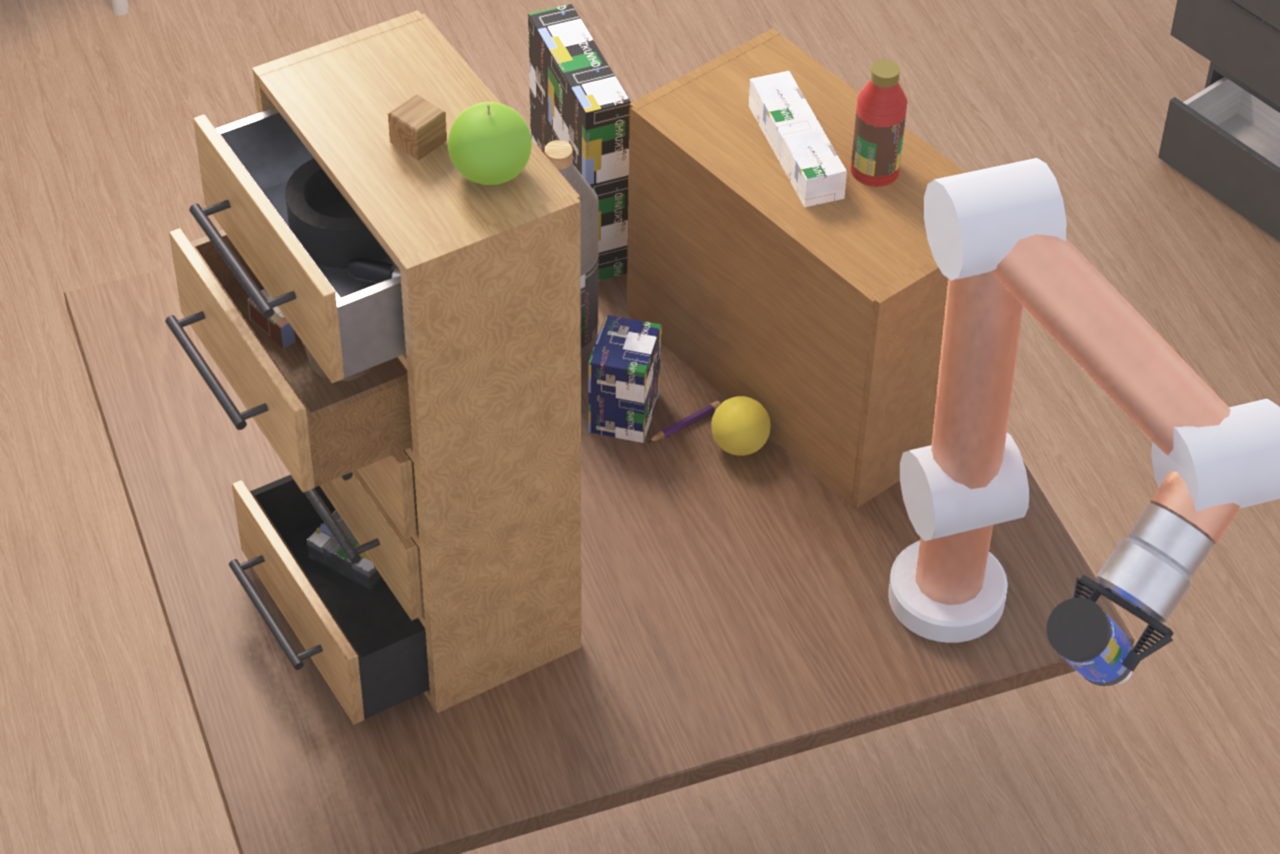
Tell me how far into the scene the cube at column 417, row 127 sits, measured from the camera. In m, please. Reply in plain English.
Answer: From where the picture was taken, the cube at column 417, row 127 is about 2.39 meters away.
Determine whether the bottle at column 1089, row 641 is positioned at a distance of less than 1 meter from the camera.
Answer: no
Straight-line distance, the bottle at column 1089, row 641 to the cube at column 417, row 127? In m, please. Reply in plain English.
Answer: The segment joining the bottle at column 1089, row 641 and the cube at column 417, row 127 has a length of 0.76 meters.
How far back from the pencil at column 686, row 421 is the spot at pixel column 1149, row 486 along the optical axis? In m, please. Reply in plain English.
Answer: The additional distance from the camera to the spot at pixel column 1149, row 486, beyond the pencil at column 686, row 421, is 1.02 meters.
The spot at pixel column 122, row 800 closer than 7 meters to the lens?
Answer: yes
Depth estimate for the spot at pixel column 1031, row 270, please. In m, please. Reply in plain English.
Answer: The distance between the camera and the spot at pixel column 1031, row 270 comes out to 2.48 meters.
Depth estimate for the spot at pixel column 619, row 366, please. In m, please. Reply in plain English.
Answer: The camera depth at the spot at pixel column 619, row 366 is 2.97 meters.
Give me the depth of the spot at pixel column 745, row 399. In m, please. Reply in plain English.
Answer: The spot at pixel column 745, row 399 appears at a camera distance of 3.01 meters.
